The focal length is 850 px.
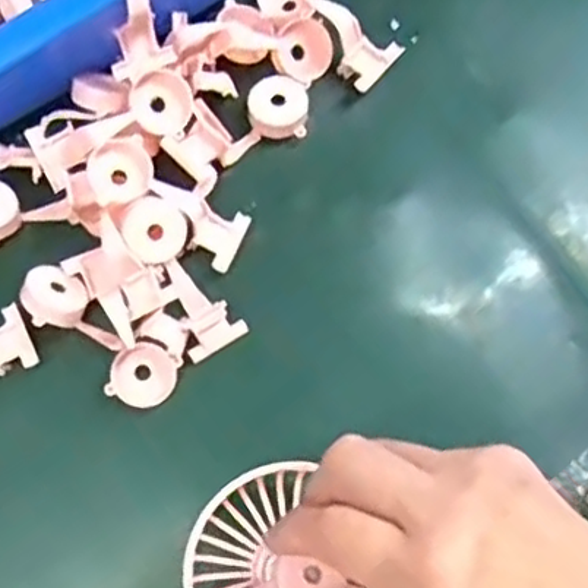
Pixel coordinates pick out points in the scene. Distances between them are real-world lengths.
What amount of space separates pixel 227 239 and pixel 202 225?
0.043 feet

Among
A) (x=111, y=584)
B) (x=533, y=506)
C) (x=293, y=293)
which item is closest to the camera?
(x=533, y=506)

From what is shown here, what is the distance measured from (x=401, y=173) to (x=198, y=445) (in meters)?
0.16

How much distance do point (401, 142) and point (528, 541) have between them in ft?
0.70

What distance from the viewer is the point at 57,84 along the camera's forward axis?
0.40 m

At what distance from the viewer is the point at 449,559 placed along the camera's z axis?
267mm

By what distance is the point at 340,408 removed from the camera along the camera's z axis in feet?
1.28

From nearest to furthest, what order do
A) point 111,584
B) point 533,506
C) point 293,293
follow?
1. point 533,506
2. point 111,584
3. point 293,293

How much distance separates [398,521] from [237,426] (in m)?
0.12

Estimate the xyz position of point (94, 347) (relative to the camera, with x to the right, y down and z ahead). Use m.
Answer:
(-0.091, 0.024, 0.380)

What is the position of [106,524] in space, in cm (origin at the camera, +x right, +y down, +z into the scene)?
(-8.4, 10.2, 36.5)

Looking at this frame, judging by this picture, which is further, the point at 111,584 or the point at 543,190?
the point at 543,190

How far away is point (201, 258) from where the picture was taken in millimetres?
392

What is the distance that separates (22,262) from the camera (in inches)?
15.44

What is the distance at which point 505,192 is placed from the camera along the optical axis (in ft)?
1.38

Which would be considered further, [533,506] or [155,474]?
[155,474]

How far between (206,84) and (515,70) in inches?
5.93

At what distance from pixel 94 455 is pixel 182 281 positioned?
0.09m

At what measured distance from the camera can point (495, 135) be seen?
0.42m

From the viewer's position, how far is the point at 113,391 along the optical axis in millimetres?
367

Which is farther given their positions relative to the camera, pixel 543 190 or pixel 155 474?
pixel 543 190

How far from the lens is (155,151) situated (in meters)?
0.39

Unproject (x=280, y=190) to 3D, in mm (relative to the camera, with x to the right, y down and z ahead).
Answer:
(-7, -49, 410)
